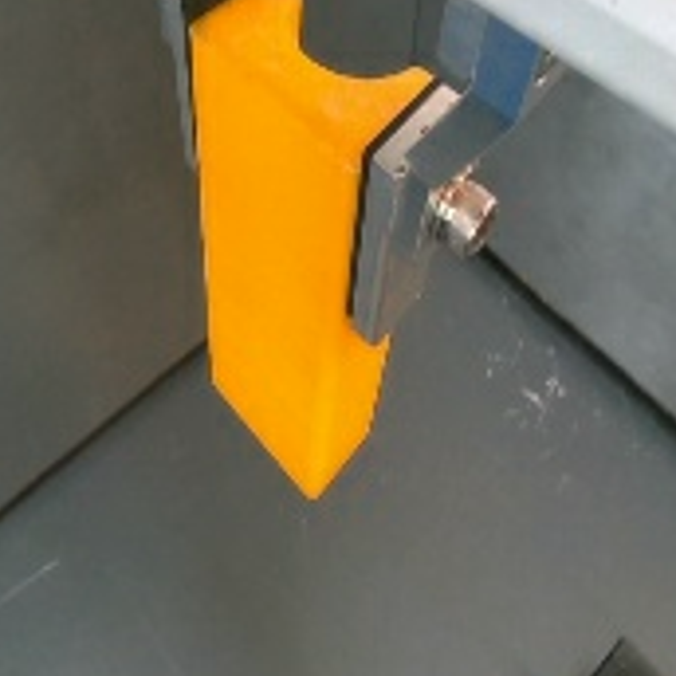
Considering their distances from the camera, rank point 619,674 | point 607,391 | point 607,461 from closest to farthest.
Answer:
point 619,674, point 607,461, point 607,391

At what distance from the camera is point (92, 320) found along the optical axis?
0.28 meters

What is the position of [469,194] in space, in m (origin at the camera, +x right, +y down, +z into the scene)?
(0.023, -0.019, 0.110)

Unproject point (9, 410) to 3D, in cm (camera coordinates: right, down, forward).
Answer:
(-14.6, 2.4, 25.7)

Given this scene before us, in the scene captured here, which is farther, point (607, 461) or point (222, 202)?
point (607, 461)

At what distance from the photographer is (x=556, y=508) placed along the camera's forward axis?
315 millimetres

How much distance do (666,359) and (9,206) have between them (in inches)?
13.03

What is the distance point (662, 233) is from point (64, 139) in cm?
30.7

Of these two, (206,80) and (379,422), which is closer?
(206,80)

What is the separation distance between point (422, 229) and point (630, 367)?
0.28 meters

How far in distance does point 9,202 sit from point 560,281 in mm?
290

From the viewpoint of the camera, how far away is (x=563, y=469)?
1.070 ft

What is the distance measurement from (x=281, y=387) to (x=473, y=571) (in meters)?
0.17

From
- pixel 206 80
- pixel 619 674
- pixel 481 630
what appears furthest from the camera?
pixel 481 630

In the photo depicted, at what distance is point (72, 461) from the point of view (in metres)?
0.28

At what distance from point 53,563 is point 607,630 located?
0.25 meters

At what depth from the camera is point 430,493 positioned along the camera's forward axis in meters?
0.31

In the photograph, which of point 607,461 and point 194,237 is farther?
point 607,461

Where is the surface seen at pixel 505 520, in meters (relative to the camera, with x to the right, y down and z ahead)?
(0.080, 0.066, 0.307)

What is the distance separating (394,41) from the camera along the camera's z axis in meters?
0.39

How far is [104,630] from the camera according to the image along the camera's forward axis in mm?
250

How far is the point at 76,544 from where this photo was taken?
0.869ft

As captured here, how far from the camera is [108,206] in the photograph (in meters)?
0.28
